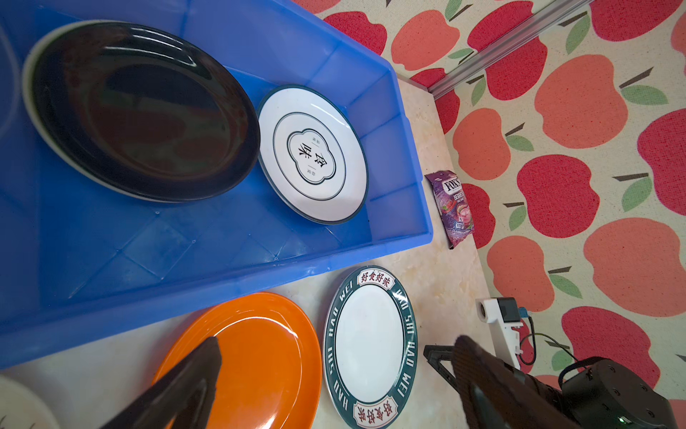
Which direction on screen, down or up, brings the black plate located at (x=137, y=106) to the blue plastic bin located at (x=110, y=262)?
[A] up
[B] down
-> B
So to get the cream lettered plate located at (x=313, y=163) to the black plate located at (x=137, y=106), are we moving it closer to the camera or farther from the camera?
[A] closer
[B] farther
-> A
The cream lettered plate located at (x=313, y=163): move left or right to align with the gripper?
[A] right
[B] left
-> A
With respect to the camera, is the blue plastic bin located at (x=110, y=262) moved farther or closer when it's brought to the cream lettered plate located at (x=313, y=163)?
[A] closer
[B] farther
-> B
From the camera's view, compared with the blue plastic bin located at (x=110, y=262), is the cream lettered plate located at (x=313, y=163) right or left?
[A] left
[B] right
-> B
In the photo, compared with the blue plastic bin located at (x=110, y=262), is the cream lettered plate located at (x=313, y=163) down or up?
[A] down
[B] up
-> B
